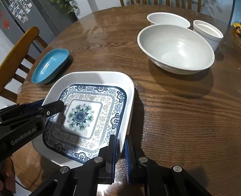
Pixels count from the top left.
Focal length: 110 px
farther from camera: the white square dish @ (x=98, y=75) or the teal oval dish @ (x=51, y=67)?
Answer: The teal oval dish.
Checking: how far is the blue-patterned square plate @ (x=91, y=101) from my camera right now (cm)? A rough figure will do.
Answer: 16 centimeters.
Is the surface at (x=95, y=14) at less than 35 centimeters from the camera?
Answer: No.
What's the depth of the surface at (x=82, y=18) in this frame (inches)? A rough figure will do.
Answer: 19 inches.
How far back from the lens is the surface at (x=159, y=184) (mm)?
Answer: 47 millimeters.
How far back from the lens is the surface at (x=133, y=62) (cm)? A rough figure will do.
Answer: 22 centimeters.
